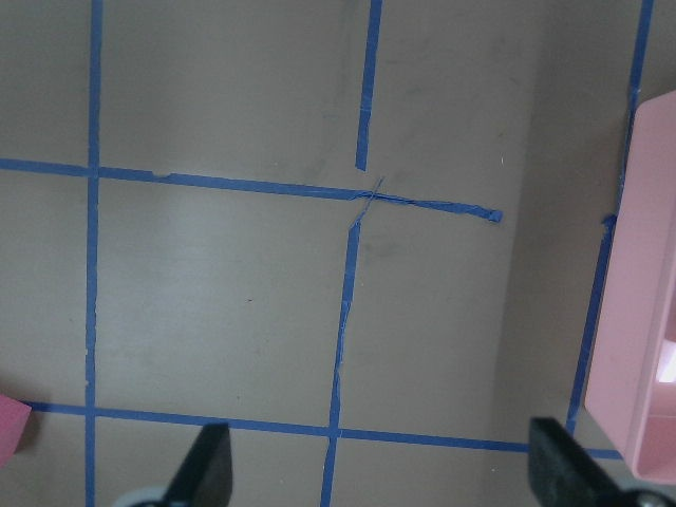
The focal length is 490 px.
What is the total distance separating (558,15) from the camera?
0.423 m

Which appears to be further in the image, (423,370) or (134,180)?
(423,370)

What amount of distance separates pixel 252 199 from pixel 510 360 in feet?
0.961

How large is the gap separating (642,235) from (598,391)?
0.501 feet

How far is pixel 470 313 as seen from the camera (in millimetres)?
471

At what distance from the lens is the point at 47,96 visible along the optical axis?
1.432 ft

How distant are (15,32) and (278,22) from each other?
9.11 inches

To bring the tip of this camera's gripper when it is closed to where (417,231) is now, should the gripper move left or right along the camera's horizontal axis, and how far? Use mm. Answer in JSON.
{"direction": "right", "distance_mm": 61}

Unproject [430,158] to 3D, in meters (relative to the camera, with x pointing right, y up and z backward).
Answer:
(0.083, 0.088, -0.445)

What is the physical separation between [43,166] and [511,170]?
428 mm

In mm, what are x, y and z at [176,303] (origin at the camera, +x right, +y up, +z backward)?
(-156, -46, -470)

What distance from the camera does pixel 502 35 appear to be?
0.426 m

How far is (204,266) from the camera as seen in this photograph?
46.3cm

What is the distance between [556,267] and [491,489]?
238 mm

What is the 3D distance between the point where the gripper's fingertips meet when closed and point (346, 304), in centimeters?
30.9

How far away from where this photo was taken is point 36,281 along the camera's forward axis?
46.6 centimetres

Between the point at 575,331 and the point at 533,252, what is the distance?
8.9 cm

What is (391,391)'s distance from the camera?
485 millimetres

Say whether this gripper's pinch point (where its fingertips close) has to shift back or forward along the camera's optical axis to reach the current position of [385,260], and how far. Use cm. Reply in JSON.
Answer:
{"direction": "forward", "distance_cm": 30.2}

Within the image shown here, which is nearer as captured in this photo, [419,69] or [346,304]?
[419,69]

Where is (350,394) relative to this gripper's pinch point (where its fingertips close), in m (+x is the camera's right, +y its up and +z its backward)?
(-0.001, -0.080, -0.325)

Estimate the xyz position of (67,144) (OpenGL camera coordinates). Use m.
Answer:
(-0.247, 0.101, -0.444)

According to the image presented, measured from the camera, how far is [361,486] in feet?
1.652

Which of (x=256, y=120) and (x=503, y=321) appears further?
(x=503, y=321)

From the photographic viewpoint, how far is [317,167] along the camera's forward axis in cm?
44.7
